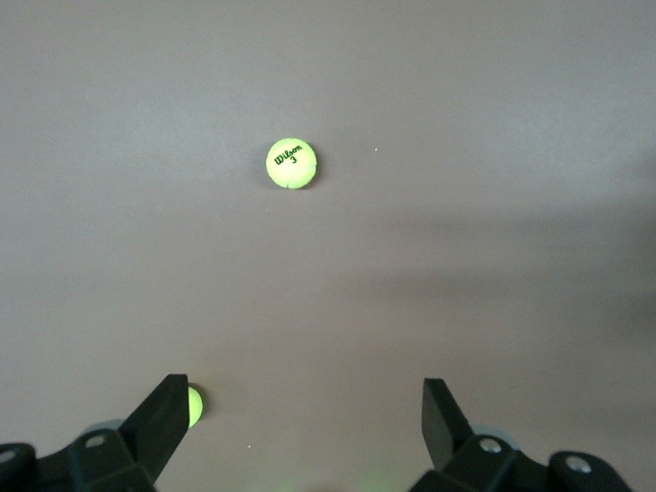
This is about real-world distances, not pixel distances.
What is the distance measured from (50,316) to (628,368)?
3.085 feet

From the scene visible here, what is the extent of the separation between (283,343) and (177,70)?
0.438m

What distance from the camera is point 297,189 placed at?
59.3 cm

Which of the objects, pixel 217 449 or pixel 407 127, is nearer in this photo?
pixel 407 127

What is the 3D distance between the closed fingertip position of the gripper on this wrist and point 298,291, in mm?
460

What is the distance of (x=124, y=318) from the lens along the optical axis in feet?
2.080

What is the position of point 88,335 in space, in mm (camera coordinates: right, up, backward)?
(-394, -139, -640)

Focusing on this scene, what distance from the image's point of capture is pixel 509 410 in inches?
25.84

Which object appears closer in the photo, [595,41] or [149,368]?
[595,41]

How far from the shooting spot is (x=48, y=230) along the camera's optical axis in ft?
1.996

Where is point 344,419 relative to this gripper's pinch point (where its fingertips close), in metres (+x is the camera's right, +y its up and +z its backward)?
(0.033, -0.221, -0.499)

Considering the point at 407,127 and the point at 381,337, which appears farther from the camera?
the point at 381,337

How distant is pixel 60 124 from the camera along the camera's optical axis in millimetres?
579

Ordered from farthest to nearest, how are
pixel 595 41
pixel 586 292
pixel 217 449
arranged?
pixel 217 449, pixel 586 292, pixel 595 41

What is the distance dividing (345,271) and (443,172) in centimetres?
20.7

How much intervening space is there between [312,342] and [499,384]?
316 millimetres

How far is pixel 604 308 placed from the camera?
2.041 feet

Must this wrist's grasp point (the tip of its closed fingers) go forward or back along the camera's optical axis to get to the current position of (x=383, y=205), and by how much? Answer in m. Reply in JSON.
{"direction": "forward", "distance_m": 0.432}

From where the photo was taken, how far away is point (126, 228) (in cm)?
60.7

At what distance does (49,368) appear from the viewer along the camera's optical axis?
652 millimetres

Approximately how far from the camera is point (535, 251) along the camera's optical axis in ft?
1.991

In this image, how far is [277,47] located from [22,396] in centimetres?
69.9

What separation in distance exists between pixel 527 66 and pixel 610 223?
0.268 m

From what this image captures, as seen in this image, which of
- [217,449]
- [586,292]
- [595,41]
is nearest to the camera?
[595,41]

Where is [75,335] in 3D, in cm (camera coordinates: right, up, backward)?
(-41.6, -13.9, -64.1)

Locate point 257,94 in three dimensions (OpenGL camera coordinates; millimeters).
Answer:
(-105, 223, -569)

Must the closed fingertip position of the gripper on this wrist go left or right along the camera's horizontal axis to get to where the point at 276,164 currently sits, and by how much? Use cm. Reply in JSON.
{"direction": "left", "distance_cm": 6.3}
